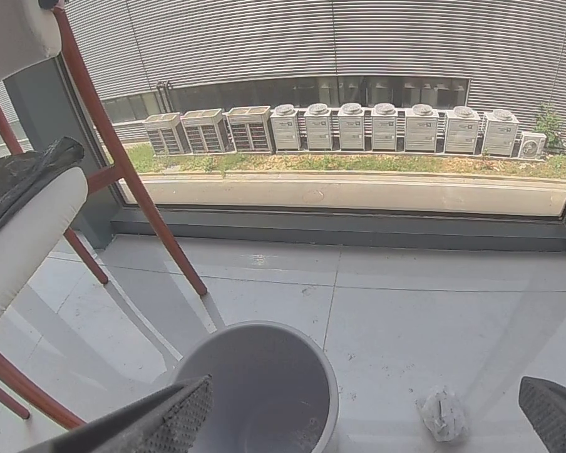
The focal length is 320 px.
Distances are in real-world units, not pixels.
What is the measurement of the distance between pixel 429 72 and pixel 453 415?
2.189 ft

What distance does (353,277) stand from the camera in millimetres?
757

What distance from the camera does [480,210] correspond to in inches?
29.18

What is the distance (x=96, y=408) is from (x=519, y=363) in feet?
2.889

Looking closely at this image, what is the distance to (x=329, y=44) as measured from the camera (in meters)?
0.614

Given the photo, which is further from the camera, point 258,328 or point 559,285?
point 559,285

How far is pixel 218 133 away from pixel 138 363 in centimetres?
57.7

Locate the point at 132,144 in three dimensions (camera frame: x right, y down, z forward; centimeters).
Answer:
(-45.2, -23.6, 94.2)

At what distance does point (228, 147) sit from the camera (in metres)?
0.855

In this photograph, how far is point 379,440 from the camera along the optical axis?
472 mm

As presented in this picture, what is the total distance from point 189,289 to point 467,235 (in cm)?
71.0

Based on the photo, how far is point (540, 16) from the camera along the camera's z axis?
0.425m

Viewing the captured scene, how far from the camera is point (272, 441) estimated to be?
0.501 meters

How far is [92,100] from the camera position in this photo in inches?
19.25

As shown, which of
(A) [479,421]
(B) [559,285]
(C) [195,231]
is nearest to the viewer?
(A) [479,421]

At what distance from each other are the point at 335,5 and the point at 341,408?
75.8cm

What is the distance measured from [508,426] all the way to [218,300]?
0.670 meters

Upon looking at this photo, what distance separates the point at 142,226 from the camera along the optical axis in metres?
1.019

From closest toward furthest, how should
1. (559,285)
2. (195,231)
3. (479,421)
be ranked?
(479,421) < (559,285) < (195,231)

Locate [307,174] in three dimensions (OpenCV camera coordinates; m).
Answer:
(0.061, -0.134, 0.838)

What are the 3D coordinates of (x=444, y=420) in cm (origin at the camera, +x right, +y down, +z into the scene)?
(26.3, 34.1, 46.4)

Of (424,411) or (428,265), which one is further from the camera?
(428,265)

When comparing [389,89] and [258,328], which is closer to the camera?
[258,328]
